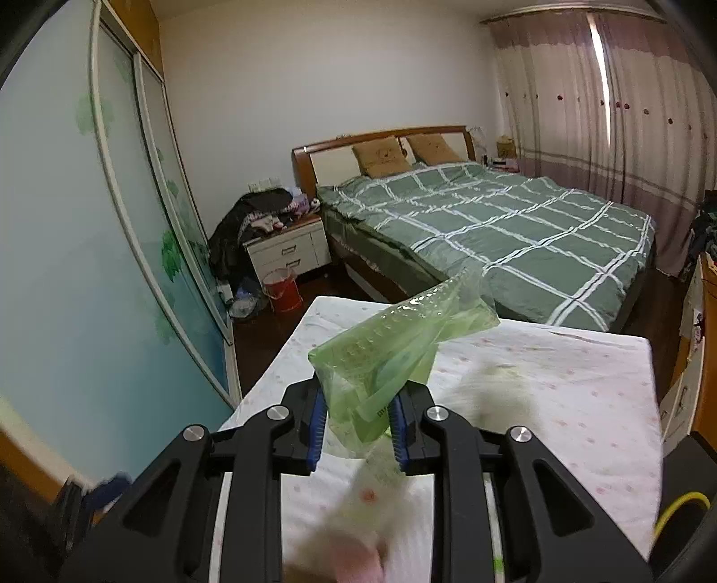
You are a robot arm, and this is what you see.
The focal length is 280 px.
Is the camera more than 4 m away from the surface at (404,110)?
A) No
B) Yes
A
is the surface at (355,512) behind the surface at (435,107) depth-wise
A) Yes
B) No
B
Depth-wise, the surface at (365,174) or the surface at (234,422): which comes first?
A) the surface at (234,422)
B) the surface at (365,174)
A
Let me know the depth of the surface at (424,135).
A) 2.24 m
B) 1.09 m
A
The surface at (324,274) is how far from the camera?
A) 2.13 m
B) 0.46 m
C) 4.57 m
D) 0.99 m
A
